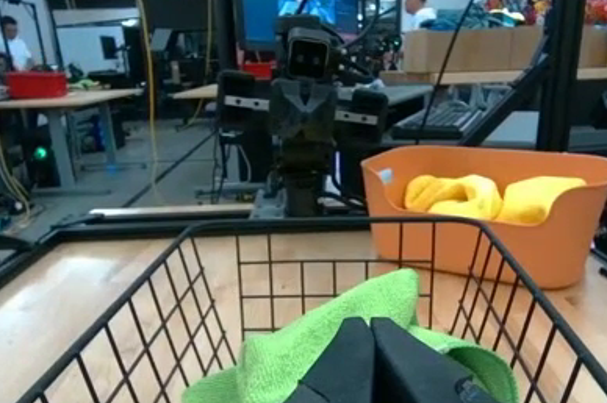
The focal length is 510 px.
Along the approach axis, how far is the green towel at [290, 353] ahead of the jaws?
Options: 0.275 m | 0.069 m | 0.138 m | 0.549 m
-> 0.138 m
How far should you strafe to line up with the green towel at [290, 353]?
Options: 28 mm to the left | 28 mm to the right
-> 28 mm to the left
